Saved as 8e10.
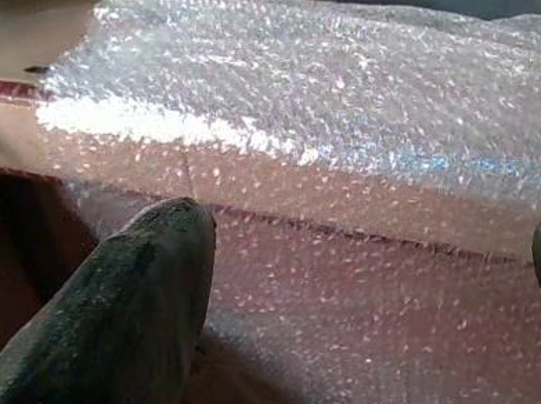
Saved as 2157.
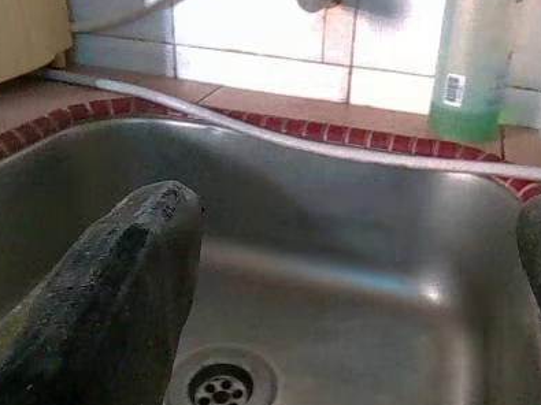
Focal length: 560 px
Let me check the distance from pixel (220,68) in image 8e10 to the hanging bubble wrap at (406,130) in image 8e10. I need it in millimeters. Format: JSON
{"answer_mm": 139}

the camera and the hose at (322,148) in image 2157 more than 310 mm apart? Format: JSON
{"answer": true}

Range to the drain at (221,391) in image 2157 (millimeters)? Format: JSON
{"answer_mm": 445}

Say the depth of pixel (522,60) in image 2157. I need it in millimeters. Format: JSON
{"answer_mm": 468}

